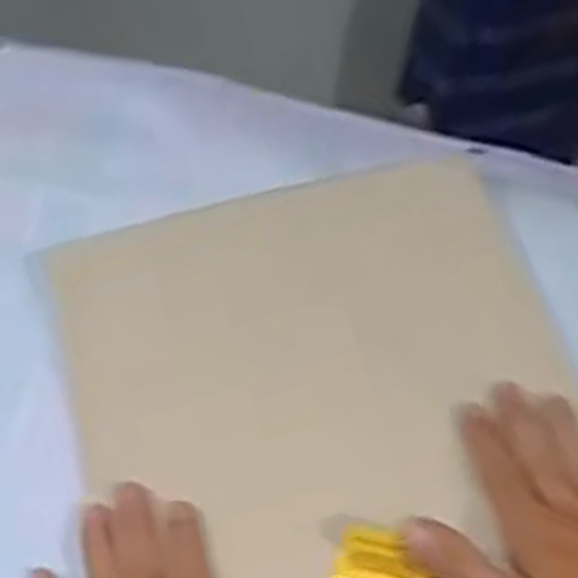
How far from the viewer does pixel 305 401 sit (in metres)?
0.607

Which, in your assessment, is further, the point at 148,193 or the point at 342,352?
the point at 148,193

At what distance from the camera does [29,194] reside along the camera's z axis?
2.249 ft

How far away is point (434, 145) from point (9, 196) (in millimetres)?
274

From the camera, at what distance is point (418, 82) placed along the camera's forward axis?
159.6 centimetres

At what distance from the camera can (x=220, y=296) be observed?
1.996 ft

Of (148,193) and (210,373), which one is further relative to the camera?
(148,193)

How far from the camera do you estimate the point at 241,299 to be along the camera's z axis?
0.610m

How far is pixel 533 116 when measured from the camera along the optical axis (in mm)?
1671

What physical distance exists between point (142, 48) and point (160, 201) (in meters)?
1.229

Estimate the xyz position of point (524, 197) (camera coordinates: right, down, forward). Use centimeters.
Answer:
(14.0, -5.3, 70.0)

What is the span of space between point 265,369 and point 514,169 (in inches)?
9.09

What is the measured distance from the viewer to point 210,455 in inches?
23.56

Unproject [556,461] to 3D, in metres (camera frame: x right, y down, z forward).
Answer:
(0.131, 0.085, 0.560)

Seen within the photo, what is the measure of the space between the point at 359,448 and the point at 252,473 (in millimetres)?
59

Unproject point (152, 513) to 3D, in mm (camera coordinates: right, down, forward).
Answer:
(-67, 111, 549)

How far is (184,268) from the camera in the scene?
60.7cm

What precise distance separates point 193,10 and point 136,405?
1.335 m

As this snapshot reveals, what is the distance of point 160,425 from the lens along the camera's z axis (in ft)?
1.956

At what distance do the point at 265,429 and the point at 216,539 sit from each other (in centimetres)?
6.4
